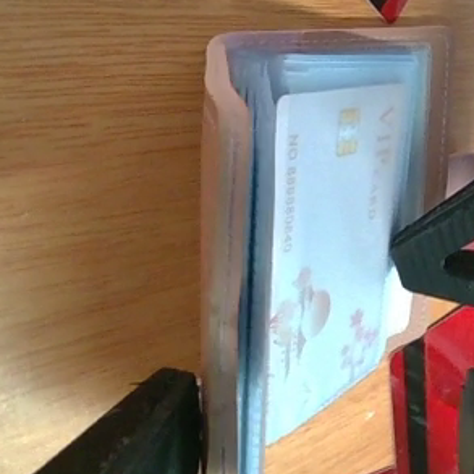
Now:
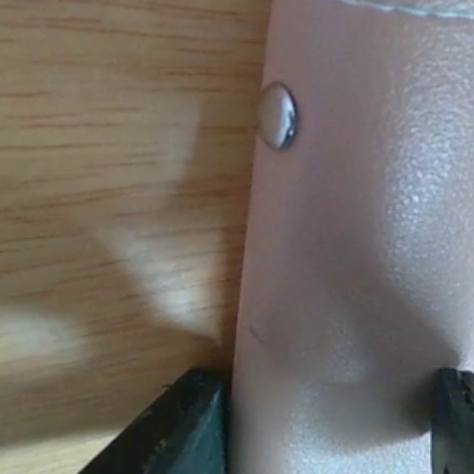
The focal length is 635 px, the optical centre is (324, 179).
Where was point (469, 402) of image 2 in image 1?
on the gripper
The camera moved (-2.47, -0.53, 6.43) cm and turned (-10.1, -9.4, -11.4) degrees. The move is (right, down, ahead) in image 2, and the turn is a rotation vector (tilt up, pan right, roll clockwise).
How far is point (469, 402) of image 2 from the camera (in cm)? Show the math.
In image 1: it moves with the camera, so can't triangulate
Estimated depth ≈ 8.1 cm
